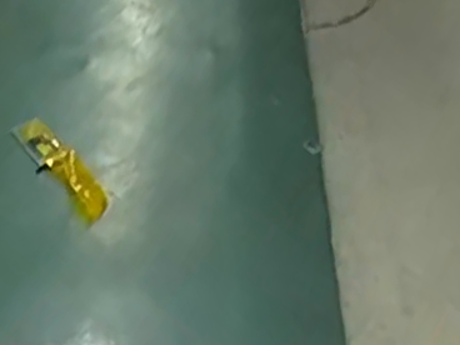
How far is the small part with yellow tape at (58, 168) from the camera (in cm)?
36.0
